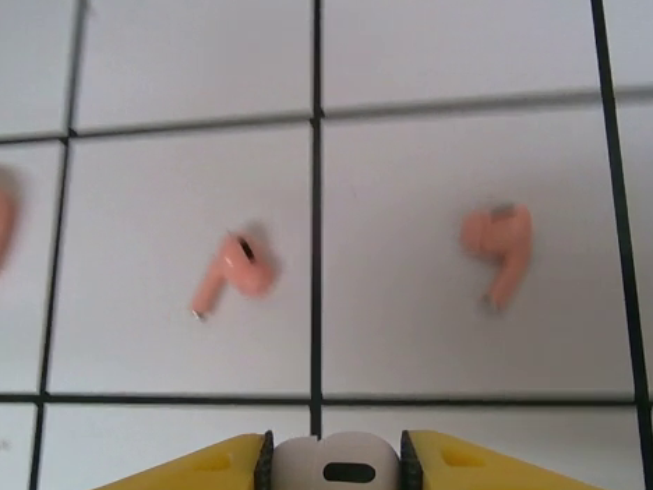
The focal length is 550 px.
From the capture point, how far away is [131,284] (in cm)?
19.8

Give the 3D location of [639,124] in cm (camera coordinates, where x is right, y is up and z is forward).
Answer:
(10.4, 4.0, 18.2)

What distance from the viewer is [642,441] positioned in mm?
160

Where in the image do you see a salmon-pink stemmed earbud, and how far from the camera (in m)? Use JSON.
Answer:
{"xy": [236, 272], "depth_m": 0.182}

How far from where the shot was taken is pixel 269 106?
0.206 metres

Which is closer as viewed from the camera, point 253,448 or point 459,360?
point 253,448

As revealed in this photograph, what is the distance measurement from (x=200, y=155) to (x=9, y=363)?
10.3 cm

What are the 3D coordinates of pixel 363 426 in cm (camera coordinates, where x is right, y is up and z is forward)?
(1.2, -5.8, 17.5)

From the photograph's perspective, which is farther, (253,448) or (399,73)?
(399,73)

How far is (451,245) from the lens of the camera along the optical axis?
0.183 m

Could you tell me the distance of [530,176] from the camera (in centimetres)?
18.4

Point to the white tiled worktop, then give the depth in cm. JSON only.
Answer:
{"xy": [466, 45], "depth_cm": 19.9}

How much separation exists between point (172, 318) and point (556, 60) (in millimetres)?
161

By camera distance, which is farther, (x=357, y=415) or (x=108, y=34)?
(x=108, y=34)

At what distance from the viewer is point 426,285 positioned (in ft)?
0.594

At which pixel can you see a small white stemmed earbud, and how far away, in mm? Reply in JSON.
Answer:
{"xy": [341, 473], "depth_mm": 89}

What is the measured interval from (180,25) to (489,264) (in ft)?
0.494

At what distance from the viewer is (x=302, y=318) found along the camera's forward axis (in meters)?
0.185

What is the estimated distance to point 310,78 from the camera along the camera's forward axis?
206 mm
